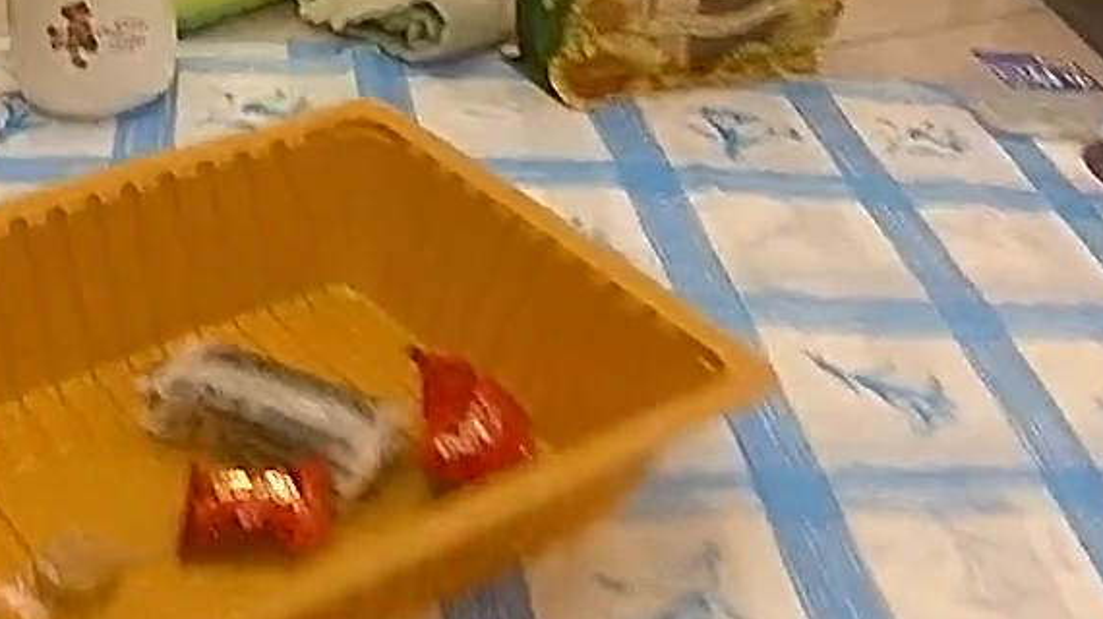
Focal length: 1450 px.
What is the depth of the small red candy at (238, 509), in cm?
44.5
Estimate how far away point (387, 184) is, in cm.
54.1
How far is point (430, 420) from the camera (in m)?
0.466
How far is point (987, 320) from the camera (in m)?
0.601
